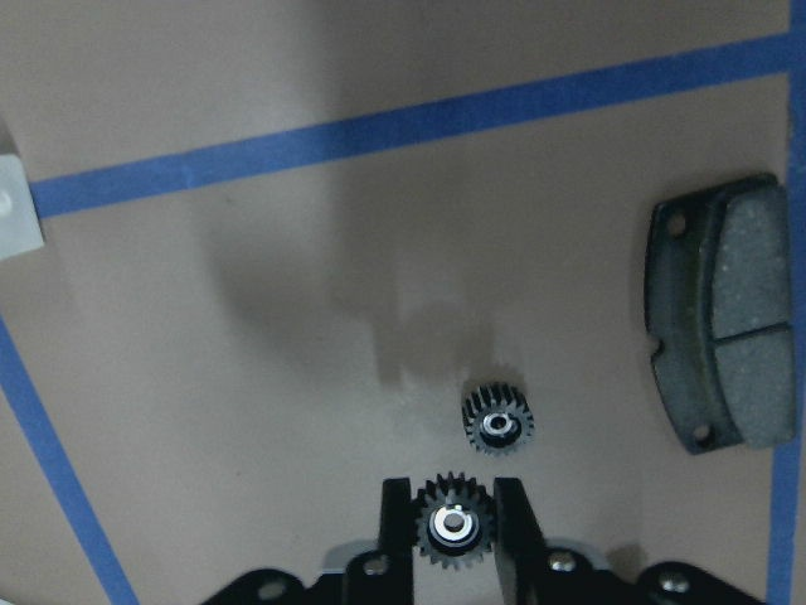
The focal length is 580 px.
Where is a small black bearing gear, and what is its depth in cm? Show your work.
Pixel: (496, 416)
Edges: (482, 386), (511, 452)
Size in the image = sqrt((511 - 482)^2 + (452 - 386)^2) = 72 px
Physical size: about 2.2 cm
Distance = focal length * physical size / size in the image = 580 * 2.2 / 72 = 17.7 cm
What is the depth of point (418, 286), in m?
0.175
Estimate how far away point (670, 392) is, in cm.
18.8
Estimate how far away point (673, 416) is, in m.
0.191
